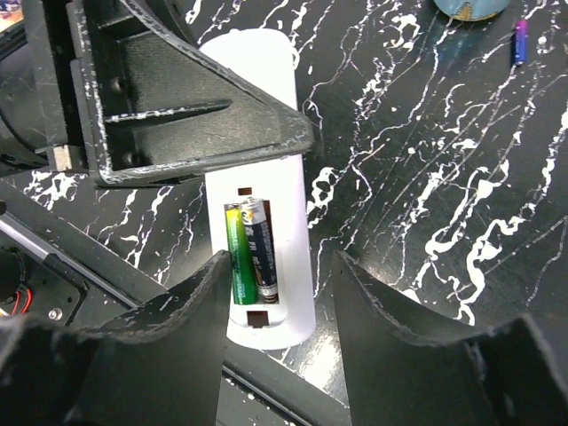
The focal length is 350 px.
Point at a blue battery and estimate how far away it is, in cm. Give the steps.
Pixel: (521, 31)
Opposite edges: (521, 20), (521, 64)
Span in pixels = 64 - 20 = 44 px
Actual span ~ 4.6 cm
Depth = focal length * actual span / span in pixels = 350 * 4.6 / 44 = 36.6 cm
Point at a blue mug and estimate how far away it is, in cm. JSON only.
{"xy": [474, 13], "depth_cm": 34.7}
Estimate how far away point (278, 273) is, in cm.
15.1
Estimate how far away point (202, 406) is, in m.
0.095
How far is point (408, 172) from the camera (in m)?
0.356
